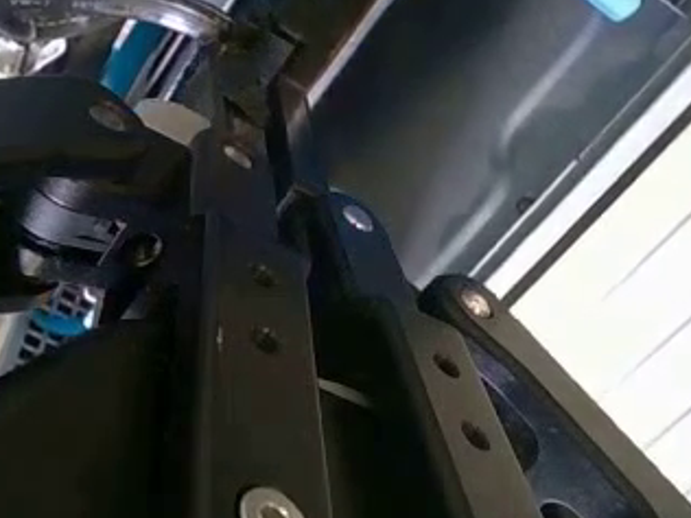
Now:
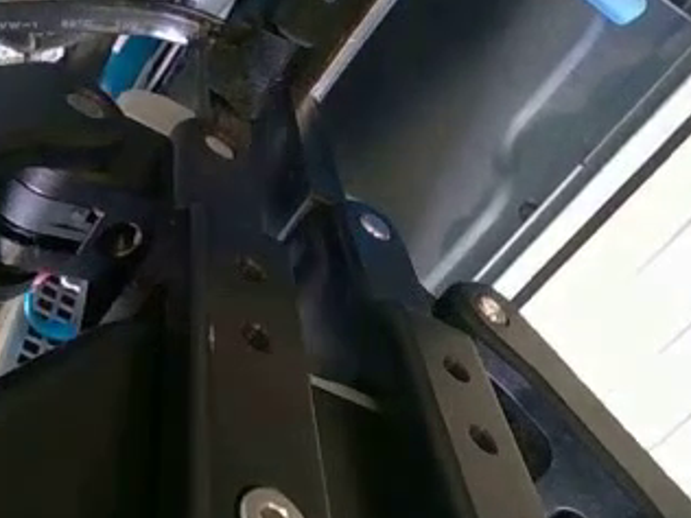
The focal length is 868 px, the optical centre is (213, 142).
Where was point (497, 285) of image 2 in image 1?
[490, 280]
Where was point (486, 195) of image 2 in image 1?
[483, 191]
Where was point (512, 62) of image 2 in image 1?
[510, 59]
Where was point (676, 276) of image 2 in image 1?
[673, 273]
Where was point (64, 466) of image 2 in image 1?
on the gripper
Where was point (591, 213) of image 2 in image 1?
[586, 207]
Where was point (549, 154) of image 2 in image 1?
[546, 149]
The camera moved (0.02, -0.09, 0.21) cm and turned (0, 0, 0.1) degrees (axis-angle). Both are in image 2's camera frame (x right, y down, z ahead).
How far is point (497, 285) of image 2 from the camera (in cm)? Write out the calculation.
Match in image 1: (490, 280)
Lens distortion: small
Without the rotation = (490, 280) rotated by (0, 0, -0.1) degrees = (490, 280)
Shift in x = 490 - 497 = -7 px, too small to triangulate
Estimated depth ≈ 16.1 cm
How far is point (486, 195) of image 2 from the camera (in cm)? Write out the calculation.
Match in image 1: (483, 191)
Lens distortion: small
Without the rotation = (483, 191) rotated by (0, 0, -0.1) degrees = (483, 191)
Shift in y = 191 - 195 = -4 px, too small to triangulate
Estimated depth ≈ 18.6 cm
